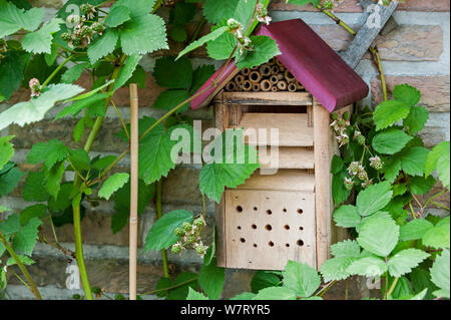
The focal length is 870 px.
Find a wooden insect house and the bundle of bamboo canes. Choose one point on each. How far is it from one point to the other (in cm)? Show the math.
Wooden insect house: at (302, 149), depth ≈ 98.0 cm
Bundle of bamboo canes: at (265, 79), depth ≈ 97.1 cm
Difference across the image ≈ 8.9 cm
Depth difference = 98.0 − 97.1 = 0.9 cm
Straight-line distance = √(difference across the image² + depth difference²) = √(8.9² + 0.9²) = 8.9 cm
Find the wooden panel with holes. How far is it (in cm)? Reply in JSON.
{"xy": [269, 229], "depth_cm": 100.1}
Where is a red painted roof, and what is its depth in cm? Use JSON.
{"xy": [306, 67], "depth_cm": 94.2}
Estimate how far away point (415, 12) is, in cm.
106.5
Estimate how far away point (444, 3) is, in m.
1.05
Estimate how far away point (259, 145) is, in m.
0.99
